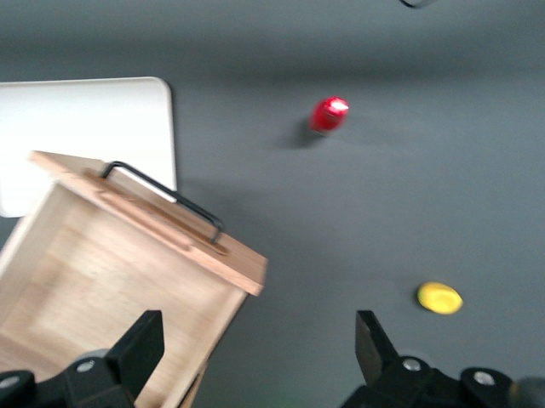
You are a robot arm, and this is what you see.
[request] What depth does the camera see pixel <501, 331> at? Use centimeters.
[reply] Looks like 70.6 cm.
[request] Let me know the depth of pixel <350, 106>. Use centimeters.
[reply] It's roughly 65.6 cm from the lens.
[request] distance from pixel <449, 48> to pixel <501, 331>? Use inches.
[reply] Roughly 23.9 in in a straight line.
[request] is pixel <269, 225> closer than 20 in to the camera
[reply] no
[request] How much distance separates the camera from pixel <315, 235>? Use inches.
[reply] Pixel <315, 235> sits about 27.0 in away.
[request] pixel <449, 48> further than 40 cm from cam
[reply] yes
